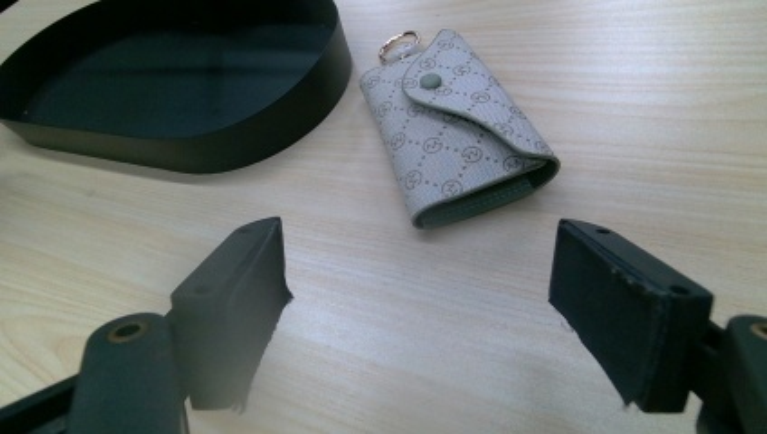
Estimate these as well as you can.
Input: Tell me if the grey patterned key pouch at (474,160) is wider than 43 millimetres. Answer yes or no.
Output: Yes.
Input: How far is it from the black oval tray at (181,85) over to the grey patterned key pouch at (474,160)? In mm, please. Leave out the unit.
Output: 234
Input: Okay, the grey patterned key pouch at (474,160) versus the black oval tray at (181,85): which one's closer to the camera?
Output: grey patterned key pouch
